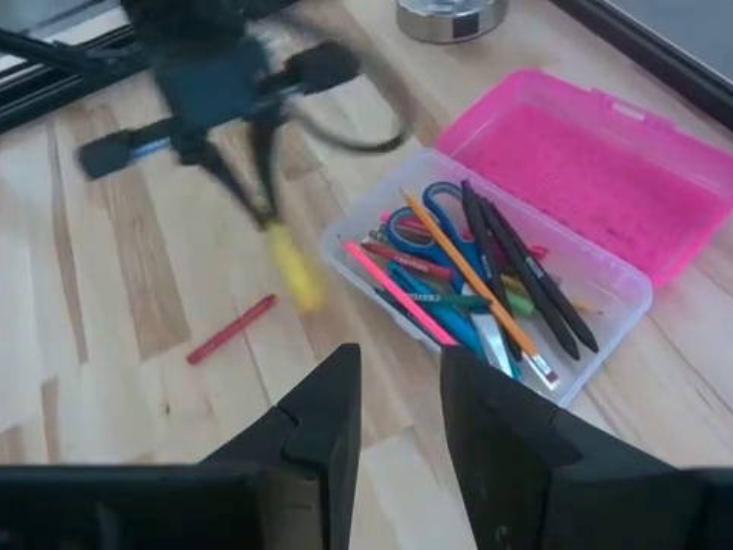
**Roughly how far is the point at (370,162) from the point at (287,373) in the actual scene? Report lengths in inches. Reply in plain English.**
About 9 inches, straight-line.

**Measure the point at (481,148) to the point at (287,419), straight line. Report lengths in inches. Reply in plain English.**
Just about 17 inches.

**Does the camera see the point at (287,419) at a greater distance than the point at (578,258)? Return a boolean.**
false

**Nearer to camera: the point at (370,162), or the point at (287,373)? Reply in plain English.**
The point at (287,373) is closer to the camera.

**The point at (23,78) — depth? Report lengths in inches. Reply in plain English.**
Maybe 25 inches.

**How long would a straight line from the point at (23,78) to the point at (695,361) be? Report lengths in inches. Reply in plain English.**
That's roughly 31 inches.

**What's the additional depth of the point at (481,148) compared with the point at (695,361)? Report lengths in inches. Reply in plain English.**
Close to 5 inches.

